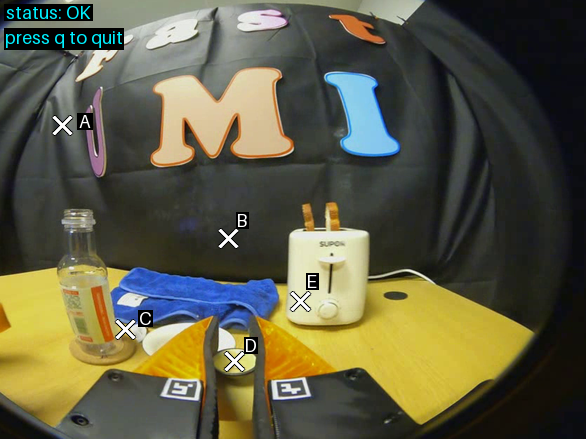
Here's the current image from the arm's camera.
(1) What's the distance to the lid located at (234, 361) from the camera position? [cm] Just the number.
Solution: 10.1
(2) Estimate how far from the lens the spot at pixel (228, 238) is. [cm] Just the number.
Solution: 55.7
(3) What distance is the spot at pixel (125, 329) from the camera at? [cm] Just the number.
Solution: 24.3
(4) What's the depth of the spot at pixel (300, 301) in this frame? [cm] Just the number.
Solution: 33.7
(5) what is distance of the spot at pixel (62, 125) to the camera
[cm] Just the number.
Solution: 49.7
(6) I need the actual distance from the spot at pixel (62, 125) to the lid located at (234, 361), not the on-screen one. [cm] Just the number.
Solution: 119.6
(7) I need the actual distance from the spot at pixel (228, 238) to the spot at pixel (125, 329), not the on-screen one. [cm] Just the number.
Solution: 36.0
